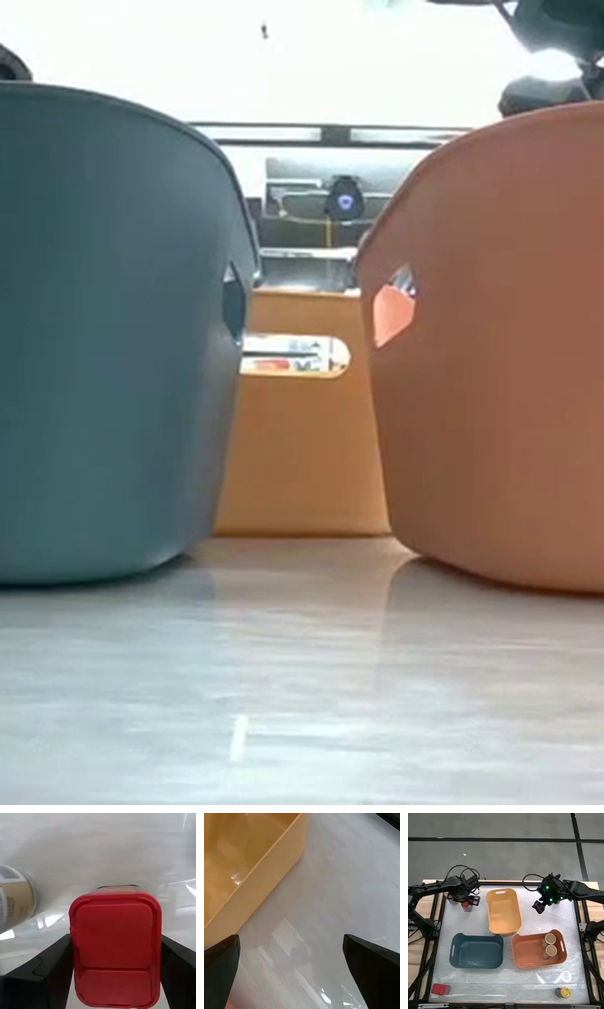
Query: How far laterally do the gripper fingers have to travel to be aligned with the yellow plastic bin located at (209,873)?
Result: Close to 14.1cm to the left.
Query: The yellow plastic bin located at (209,873): still ahead of the fingertips after they advance 10cm in the direction they face? Write 1 for yes and 0 for no.
Result: 1
Query: Quick one: in the hand's frame, is the yellow plastic bin located at (209,873) up or down from the tool line, and how far?
Result: Around 0.4cm up, I think.
